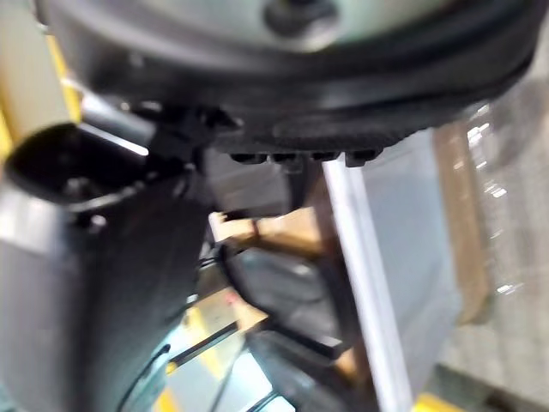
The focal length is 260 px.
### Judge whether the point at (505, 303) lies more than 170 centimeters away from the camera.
nope

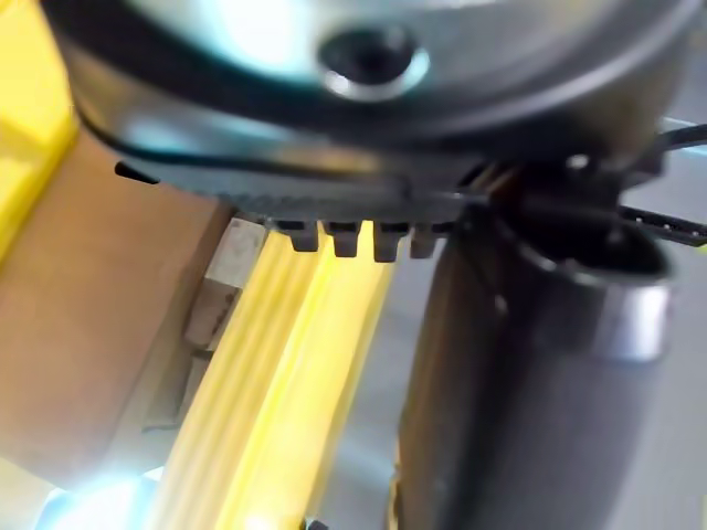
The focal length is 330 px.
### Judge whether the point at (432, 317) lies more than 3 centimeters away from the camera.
yep

